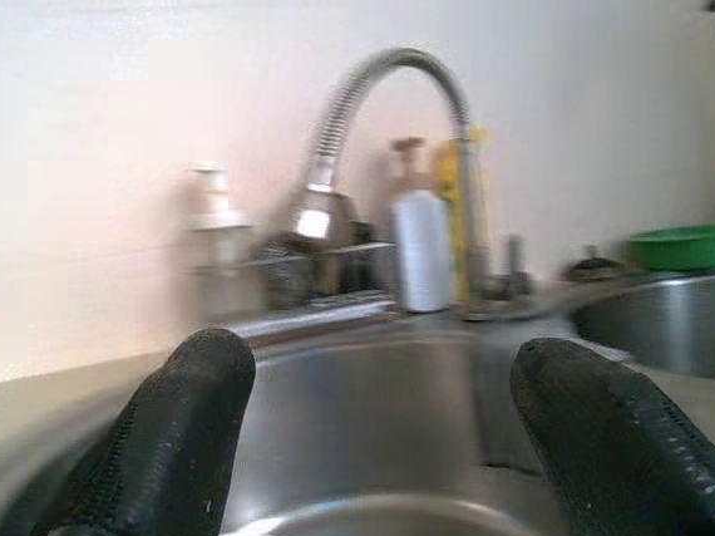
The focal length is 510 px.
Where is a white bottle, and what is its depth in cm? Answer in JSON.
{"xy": [419, 214], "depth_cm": 54.0}
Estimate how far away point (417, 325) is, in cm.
51.9
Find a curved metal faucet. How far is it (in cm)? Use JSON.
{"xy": [321, 175], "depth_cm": 34.7}
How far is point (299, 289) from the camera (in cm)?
51.0
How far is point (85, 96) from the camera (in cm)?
48.8
